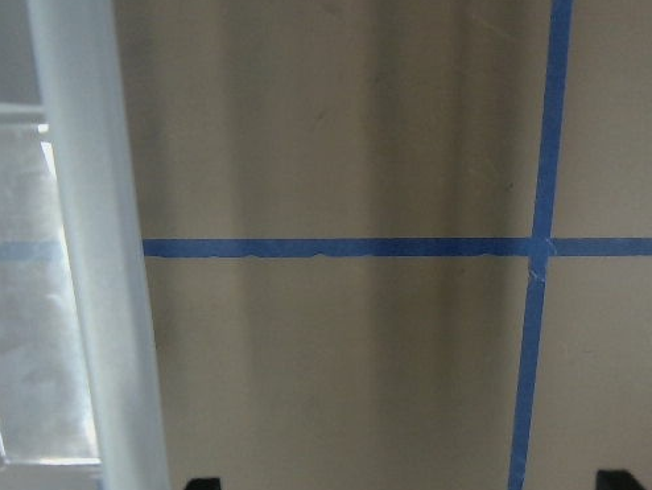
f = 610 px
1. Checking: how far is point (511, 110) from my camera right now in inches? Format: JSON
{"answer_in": 11.7}
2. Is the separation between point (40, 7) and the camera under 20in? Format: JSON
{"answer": true}
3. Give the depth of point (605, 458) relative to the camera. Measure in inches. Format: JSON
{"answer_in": 13.8}
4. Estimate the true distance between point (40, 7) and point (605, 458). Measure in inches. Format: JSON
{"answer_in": 15.0}
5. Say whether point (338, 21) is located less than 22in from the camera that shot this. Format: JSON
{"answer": true}
